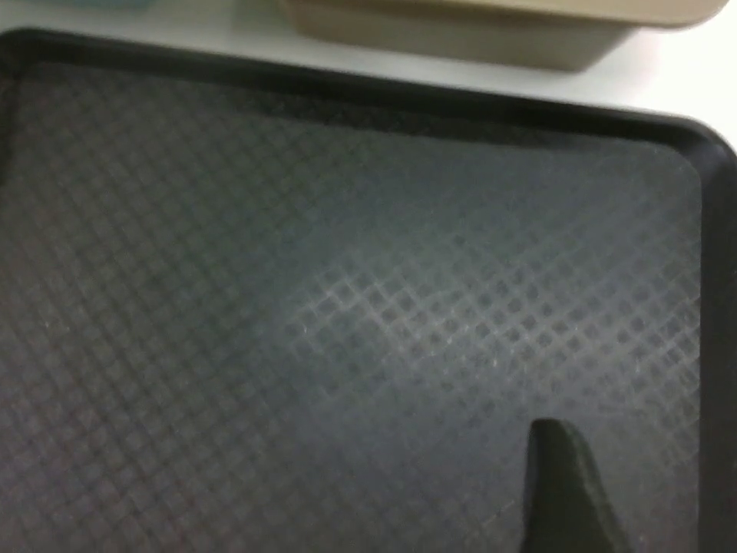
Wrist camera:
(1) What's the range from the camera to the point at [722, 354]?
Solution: 31.1 cm.
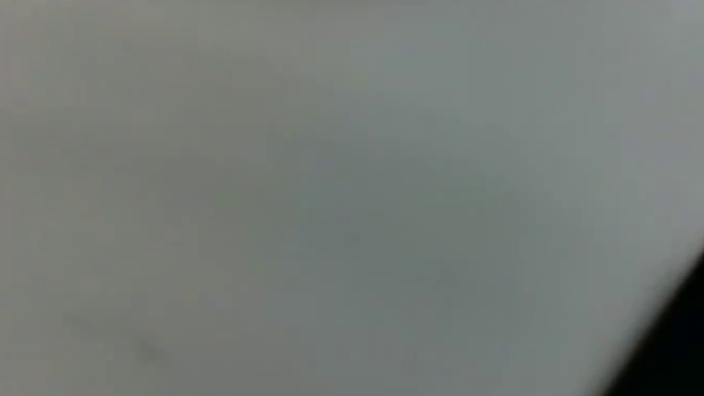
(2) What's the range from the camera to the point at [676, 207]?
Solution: 10.4 cm.
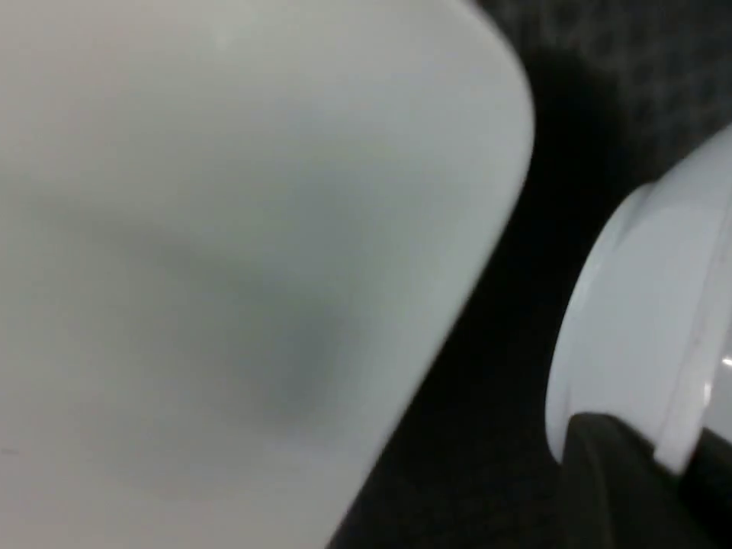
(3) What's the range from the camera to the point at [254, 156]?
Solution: 19.2 cm.
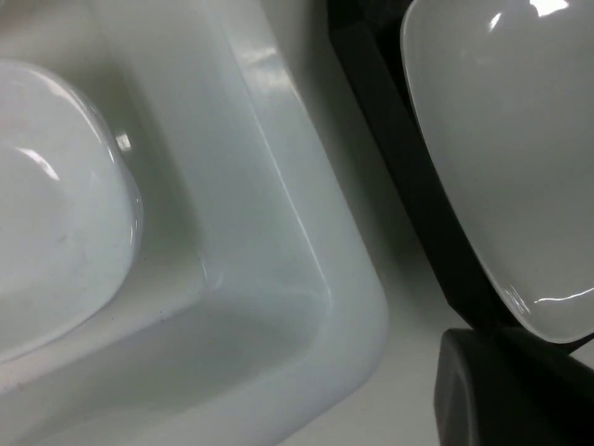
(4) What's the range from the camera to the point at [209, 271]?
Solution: 31.7 cm.
